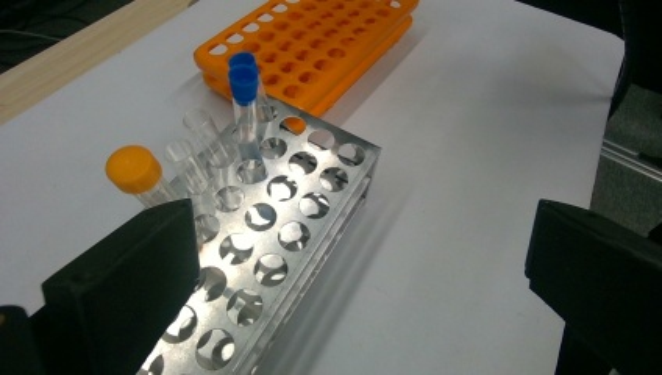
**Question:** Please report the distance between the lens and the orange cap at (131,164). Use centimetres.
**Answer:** 15.1cm.

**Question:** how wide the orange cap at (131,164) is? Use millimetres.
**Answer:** 22mm.

